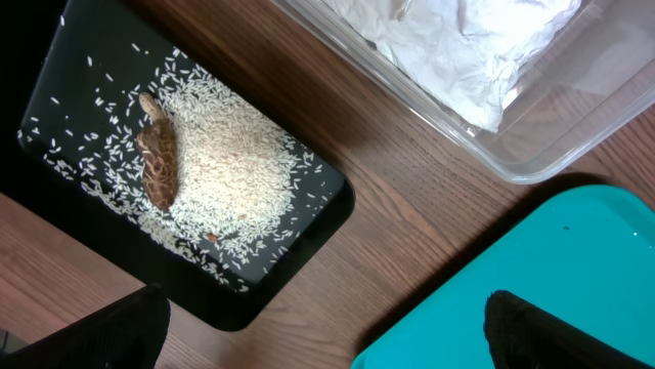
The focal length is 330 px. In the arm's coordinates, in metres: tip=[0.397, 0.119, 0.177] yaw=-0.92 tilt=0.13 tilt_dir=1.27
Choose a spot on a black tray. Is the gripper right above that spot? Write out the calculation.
Black tray: at (98, 32)
Where the gripper would land: (345, 150)
Error right in the image ≈ -0.187 m
Error up in the image ≈ 0.086 m
Image right, in the arm's axes = (cos(yaw), sin(yaw)) = (cos(-0.92), sin(-0.92)) = (0.606, -0.796)
Image up, in the arm's axes = (-sin(yaw), cos(yaw)) = (0.796, 0.606)
Move = error right × image right + error up × image up = -0.187 × (0.606, -0.796) + 0.086 × (0.796, 0.606) = (-0.045, 0.201) m
Goal = tip + move = (0.397, 0.119) + (-0.045, 0.201) = (0.352, 0.320) m
Length of the move = √((-0.045)² + 0.201²) = 0.206 m
Lined up (within 0.02 m)? 0.206 ≥ 0.02, so no
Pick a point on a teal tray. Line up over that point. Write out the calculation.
Teal tray: at (571, 260)
Where the gripper would land: (345, 150)
Error right in the image ≈ 0.194 m
Error up in the image ≈ -0.089 m
Image right, in the arm's axes = (cos(yaw), sin(yaw)) = (cos(-0.92), sin(-0.92)) = (0.606, -0.796)
Image up, in the arm's axes = (-sin(yaw), cos(yaw)) = (0.796, 0.606)
Move = error right × image right + error up × image up = 0.194 × (0.606, -0.796) + (-0.089) × (0.796, 0.606) = (0.047, -0.208) m
Goal = tip + move = (0.397, 0.119) + (0.047, -0.208) = (0.444, -0.089) m
Length of the move = √(0.047² + (-0.208)²) = 0.213 m
Lined up before moving (within 0.02 m)? 0.213 ≥ 0.02, so no
